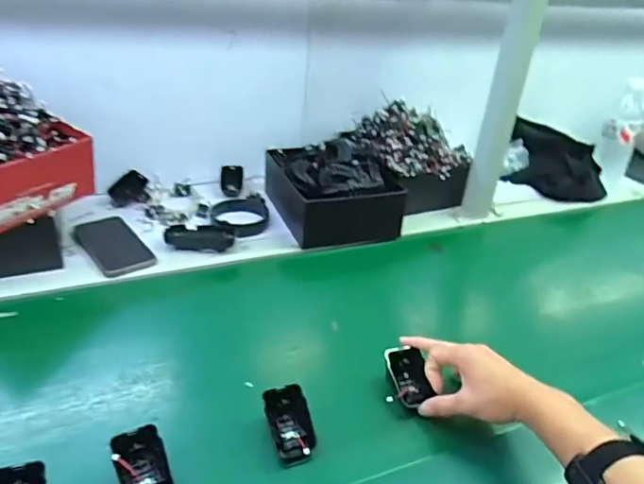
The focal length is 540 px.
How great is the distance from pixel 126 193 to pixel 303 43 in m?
0.427

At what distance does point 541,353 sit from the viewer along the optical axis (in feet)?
4.388

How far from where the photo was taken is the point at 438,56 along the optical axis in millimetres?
1053

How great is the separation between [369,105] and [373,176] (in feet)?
0.745

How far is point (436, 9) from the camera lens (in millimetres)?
1023

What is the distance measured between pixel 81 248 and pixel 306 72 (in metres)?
0.522

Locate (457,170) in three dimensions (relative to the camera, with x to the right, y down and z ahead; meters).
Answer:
(0.247, -0.130, 0.980)

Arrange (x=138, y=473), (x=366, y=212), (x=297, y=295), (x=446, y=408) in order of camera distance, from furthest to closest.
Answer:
(x=297, y=295) → (x=366, y=212) → (x=446, y=408) → (x=138, y=473)

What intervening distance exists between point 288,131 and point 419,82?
281 millimetres

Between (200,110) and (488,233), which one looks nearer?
(200,110)

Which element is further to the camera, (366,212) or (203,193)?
(203,193)

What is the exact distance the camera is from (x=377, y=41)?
3.398 ft

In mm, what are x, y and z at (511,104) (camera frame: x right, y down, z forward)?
(321, -233, 909)

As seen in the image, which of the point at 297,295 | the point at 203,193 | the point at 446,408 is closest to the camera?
the point at 446,408

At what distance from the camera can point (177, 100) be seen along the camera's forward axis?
1.001 meters

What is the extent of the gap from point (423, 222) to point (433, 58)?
0.330 metres

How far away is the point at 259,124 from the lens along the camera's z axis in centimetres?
104.7

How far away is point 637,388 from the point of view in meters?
0.637

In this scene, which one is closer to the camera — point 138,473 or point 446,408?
point 138,473

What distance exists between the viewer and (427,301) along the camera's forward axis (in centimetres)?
121.7

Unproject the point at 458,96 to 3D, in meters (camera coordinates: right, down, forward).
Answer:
(0.271, -0.288, 1.065)

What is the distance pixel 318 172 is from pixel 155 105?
342 mm

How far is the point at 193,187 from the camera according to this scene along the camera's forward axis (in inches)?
39.23
